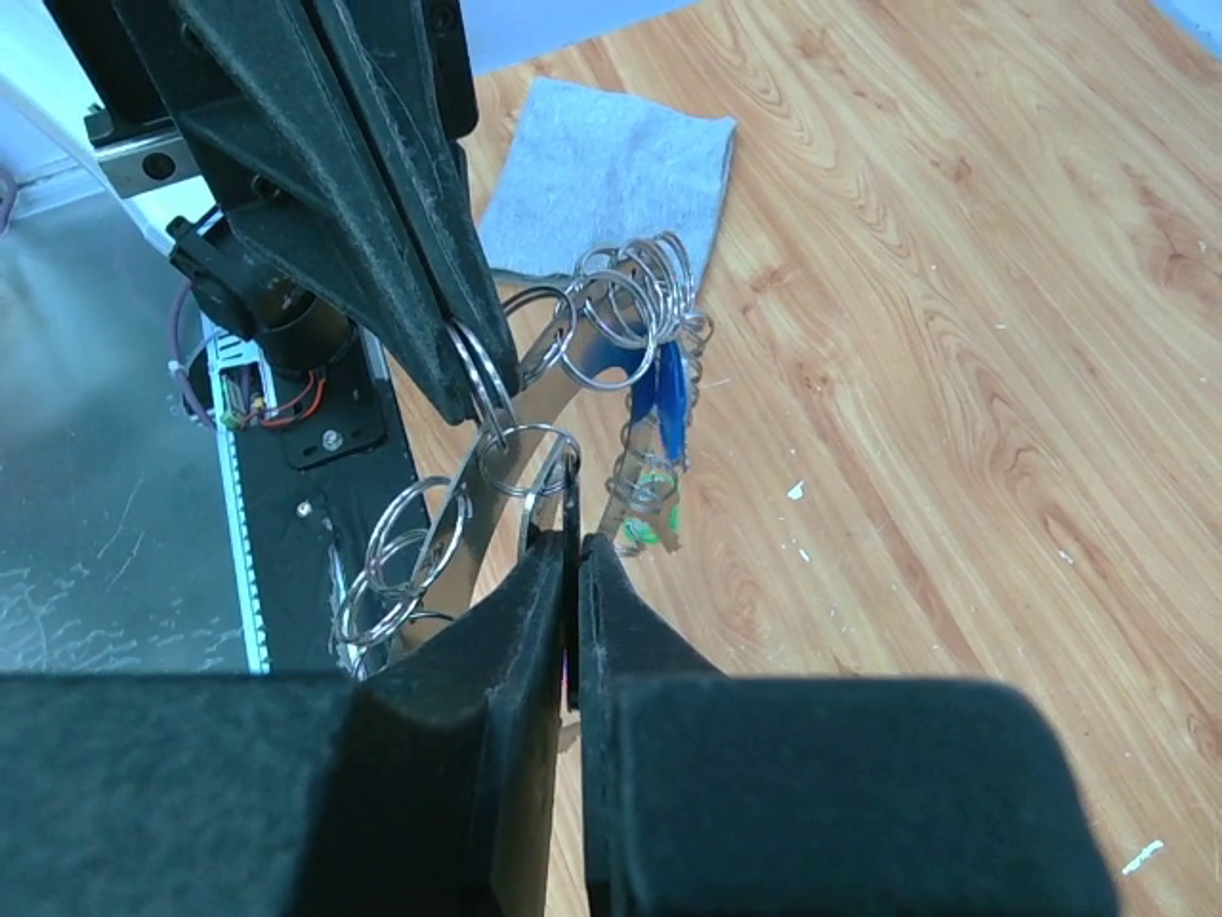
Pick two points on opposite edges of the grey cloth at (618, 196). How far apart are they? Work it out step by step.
True span ≈ 17.3 cm
Edge pixels: (505, 172), (718, 218)
Apparent span = √((718 - 505)² + (218 - 172)²) = 218 px
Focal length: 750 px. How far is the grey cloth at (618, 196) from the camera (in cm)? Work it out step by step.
Depth = focal length · true span / apparent span = 750 · 17.3 / 218 = 59.5 cm
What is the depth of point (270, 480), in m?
0.510
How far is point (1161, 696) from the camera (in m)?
0.400
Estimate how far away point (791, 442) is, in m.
0.488
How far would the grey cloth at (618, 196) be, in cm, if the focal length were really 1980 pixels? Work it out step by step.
Depth = focal length · true span / apparent span = 1980 · 17.3 / 218 = 157.1 cm
